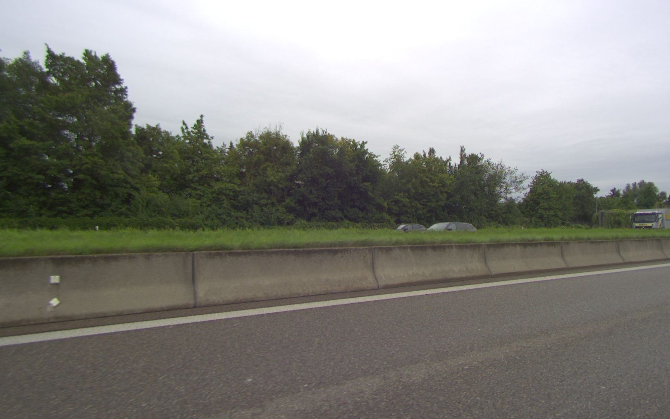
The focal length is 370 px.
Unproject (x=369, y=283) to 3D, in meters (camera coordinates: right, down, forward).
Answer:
(0.69, 1.41, 7.38)

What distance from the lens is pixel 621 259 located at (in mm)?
12958

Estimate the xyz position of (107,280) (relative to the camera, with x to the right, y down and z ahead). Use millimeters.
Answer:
(-3234, 964, 5246)

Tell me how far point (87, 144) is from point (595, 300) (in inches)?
1493

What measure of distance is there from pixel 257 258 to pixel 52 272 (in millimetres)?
2861

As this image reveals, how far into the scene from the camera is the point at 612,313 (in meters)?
5.80

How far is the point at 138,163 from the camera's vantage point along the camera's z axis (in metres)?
38.3

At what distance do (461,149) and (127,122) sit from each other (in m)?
45.9

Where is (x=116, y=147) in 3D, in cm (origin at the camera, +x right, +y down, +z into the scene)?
(-1985, -543, 3359)

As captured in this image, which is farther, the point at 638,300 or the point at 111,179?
the point at 111,179

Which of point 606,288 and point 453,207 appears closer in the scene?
point 606,288

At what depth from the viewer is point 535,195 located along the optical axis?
221 ft

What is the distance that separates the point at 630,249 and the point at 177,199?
1293 inches

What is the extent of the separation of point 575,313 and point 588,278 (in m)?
3.97

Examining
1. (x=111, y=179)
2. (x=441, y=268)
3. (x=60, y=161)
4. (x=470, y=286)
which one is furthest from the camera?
(x=111, y=179)

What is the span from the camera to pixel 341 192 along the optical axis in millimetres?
48273

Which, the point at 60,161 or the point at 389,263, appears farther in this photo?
the point at 60,161

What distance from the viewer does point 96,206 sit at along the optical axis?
30.4 metres

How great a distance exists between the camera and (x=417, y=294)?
686cm

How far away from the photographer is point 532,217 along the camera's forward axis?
211 ft

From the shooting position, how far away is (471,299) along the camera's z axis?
655 centimetres

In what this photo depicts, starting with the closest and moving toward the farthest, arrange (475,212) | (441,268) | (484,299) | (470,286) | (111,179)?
(484,299) < (470,286) < (441,268) < (111,179) < (475,212)

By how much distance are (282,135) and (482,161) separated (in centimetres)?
3610
